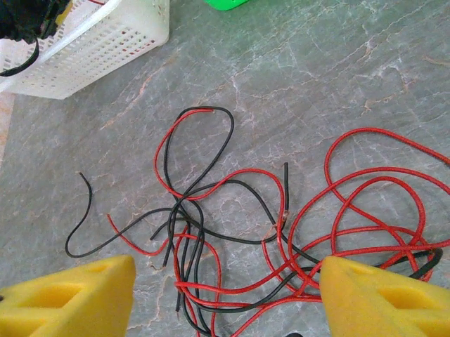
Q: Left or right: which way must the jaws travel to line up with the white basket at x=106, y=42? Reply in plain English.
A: Pretty sure it's left.
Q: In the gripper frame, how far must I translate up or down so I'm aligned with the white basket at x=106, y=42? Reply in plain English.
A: Nudge it 0.062 meters up.
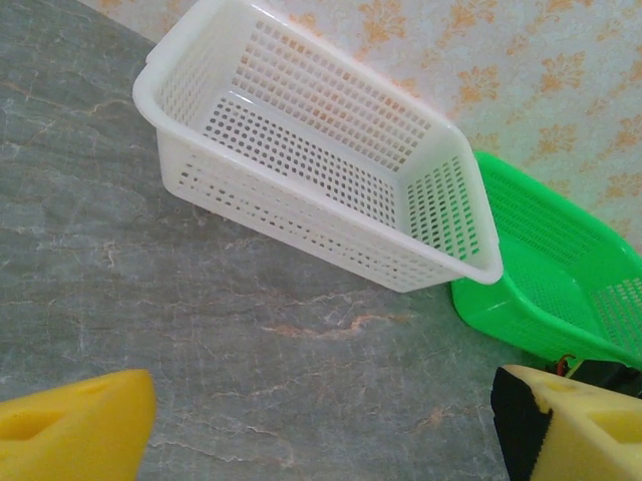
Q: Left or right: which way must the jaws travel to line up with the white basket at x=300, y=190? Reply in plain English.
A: Pretty sure it's left.
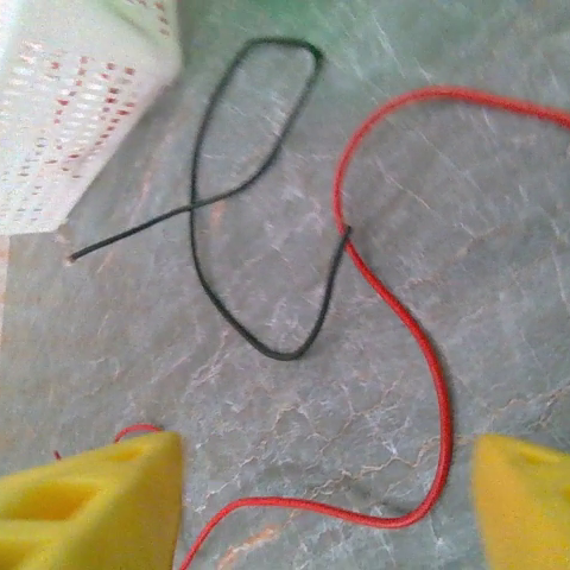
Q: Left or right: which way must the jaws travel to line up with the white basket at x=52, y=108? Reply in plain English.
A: Pretty sure it's left.
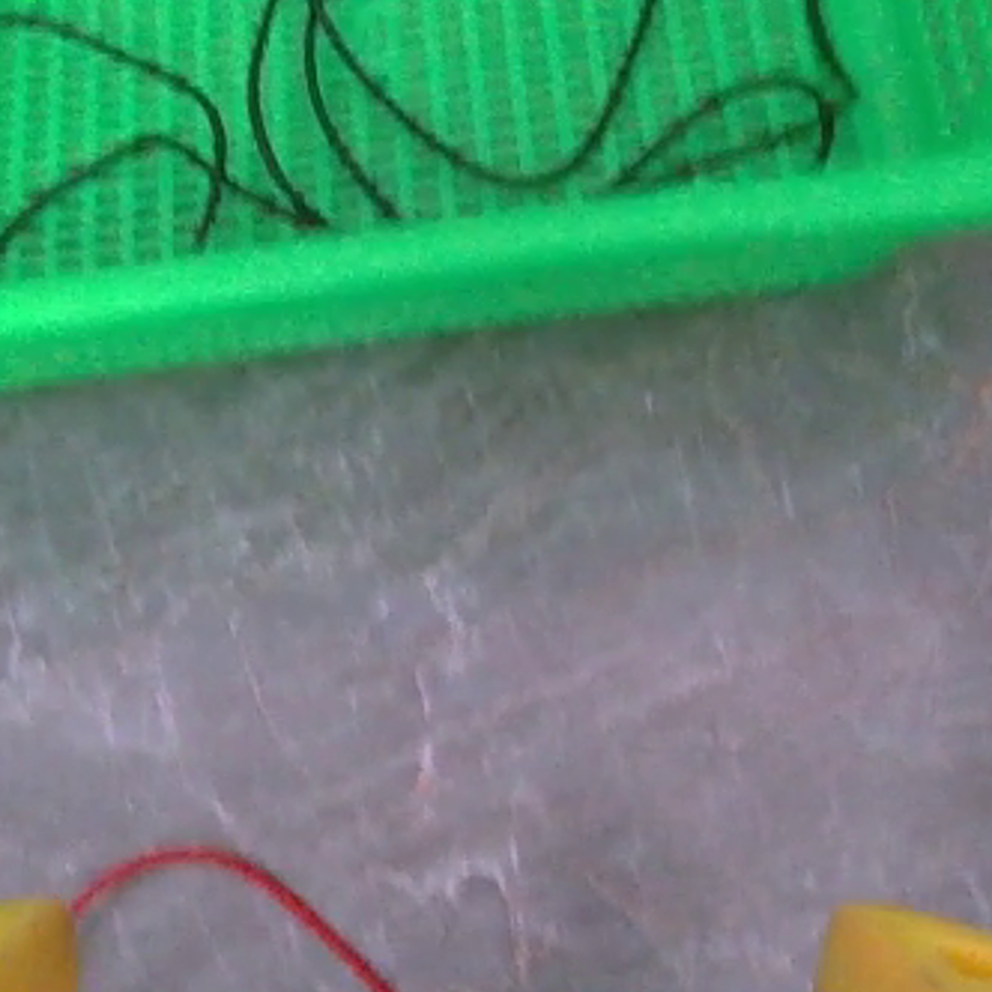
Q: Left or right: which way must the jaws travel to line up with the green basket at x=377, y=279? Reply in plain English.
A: Pretty sure it's left.
